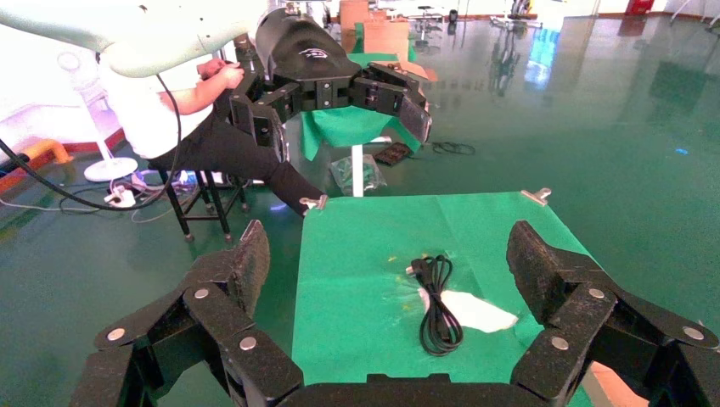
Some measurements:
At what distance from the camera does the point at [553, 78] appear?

3.95 m.

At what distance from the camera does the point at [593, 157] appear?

2.61 m.

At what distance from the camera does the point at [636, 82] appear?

3.86 m.

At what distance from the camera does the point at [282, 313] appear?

1.58 m.

